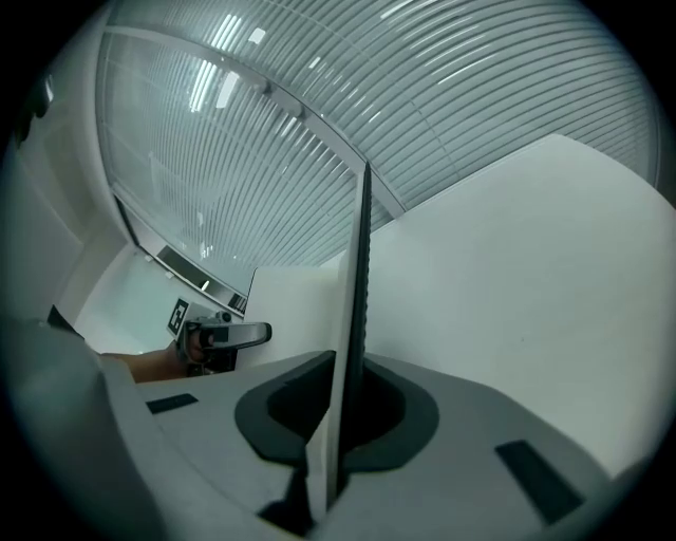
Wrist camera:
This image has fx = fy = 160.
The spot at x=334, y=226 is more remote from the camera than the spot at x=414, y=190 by 14.7 centimeters.
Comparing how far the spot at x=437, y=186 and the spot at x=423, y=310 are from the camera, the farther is the spot at x=437, y=186.
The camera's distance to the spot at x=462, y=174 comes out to 27.4 centimeters.
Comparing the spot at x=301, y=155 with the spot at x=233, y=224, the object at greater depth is the spot at x=233, y=224.
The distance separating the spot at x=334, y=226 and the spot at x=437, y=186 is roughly 30.6 centimeters.
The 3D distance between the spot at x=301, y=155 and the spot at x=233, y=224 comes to 43.1 centimeters.
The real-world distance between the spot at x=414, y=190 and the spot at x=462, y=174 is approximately 11.8 centimeters.
